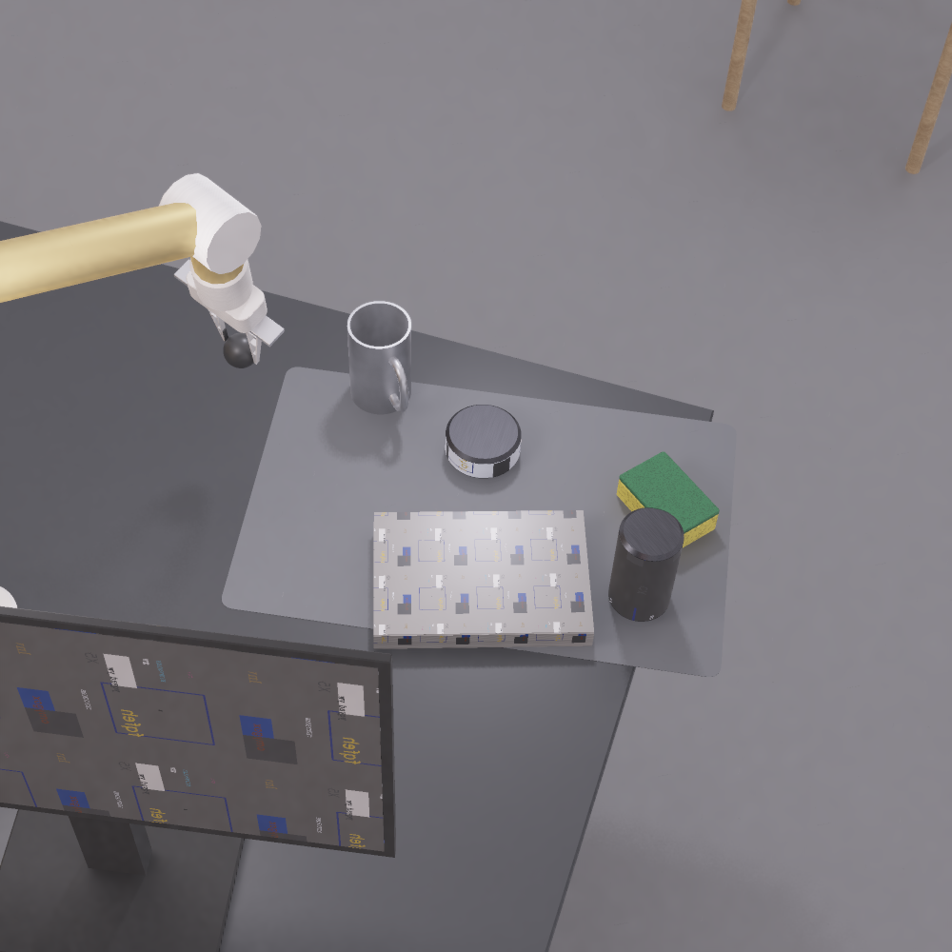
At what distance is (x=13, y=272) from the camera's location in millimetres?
1373

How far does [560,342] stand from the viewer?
2870 millimetres

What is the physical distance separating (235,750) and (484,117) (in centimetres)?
214.6

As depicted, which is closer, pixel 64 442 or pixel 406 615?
pixel 406 615

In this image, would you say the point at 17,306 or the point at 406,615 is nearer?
the point at 406,615

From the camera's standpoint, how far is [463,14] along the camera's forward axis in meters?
3.407

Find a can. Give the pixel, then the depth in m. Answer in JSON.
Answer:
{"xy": [483, 441], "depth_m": 1.828}

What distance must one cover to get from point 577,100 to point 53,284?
202.0cm

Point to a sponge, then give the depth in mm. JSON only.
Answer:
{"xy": [668, 495], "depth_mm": 1790}

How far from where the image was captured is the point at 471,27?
3.383 metres

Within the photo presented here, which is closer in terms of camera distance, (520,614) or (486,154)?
(520,614)

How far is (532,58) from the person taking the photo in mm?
3329

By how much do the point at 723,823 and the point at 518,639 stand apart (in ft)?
2.542

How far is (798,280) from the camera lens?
117.22 inches

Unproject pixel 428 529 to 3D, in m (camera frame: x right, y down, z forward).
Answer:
(-0.051, 0.058, 1.765)

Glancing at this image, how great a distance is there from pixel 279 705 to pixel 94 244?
1.496ft

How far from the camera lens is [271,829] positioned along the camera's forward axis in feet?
4.584

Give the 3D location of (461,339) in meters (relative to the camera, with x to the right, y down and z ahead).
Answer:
(-0.026, -0.238, 2.867)

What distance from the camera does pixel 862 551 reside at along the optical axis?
2.621 m
